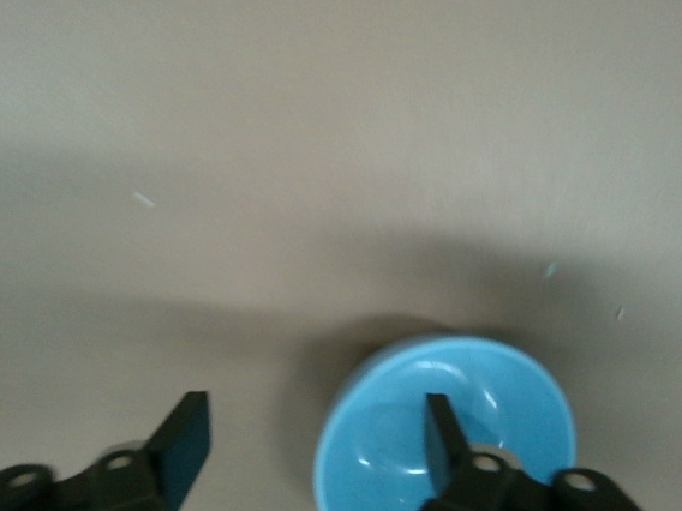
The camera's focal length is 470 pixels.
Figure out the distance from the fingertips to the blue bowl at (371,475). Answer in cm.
9.8 centimetres

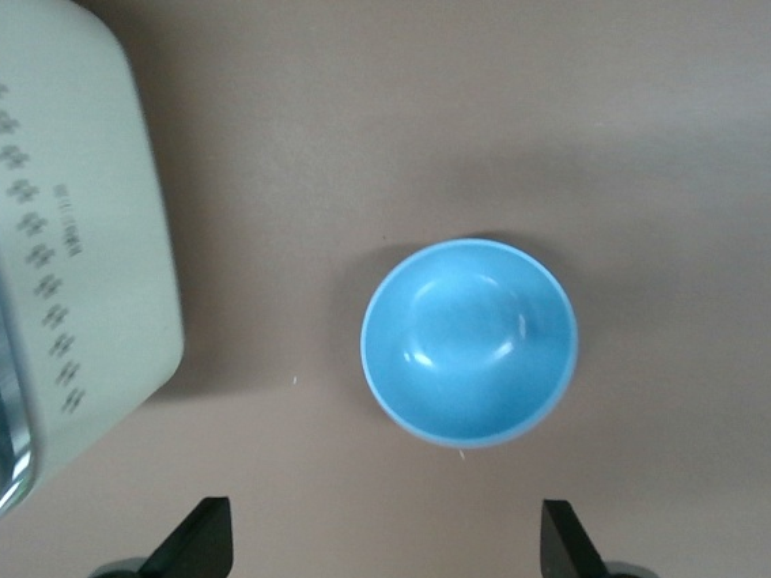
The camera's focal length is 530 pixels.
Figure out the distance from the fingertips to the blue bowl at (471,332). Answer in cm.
21.5 centimetres

